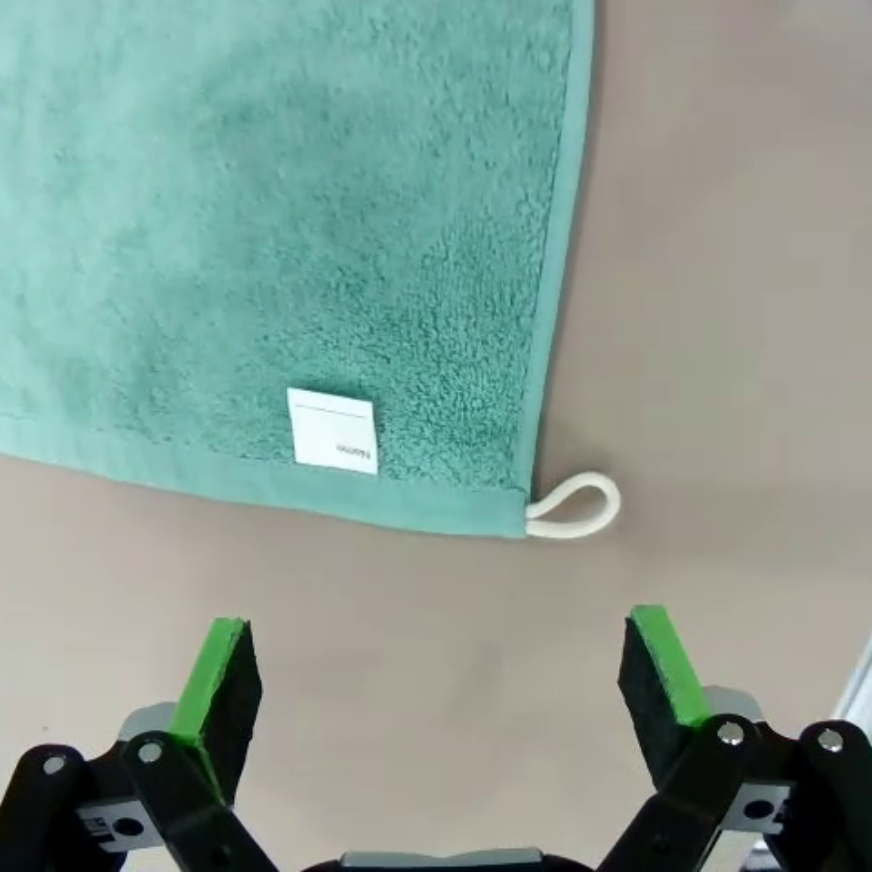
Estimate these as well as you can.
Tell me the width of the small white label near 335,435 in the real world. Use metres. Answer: Approximately 0.030 metres.
